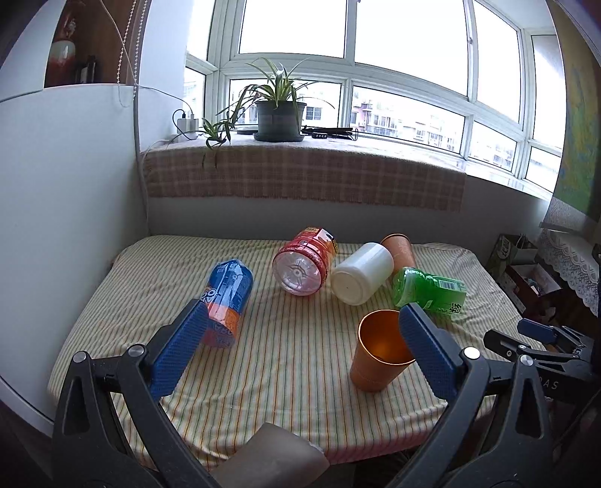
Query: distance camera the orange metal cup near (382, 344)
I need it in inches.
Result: about 9.4 inches
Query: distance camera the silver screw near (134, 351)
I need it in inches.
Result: about 2.2 inches
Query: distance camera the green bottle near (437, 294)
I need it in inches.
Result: about 11.9 inches
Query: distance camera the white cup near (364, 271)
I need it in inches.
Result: about 12.4 inches
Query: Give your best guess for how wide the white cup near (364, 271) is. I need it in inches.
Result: about 2.5 inches
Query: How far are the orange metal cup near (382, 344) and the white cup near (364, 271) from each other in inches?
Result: about 4.3 inches
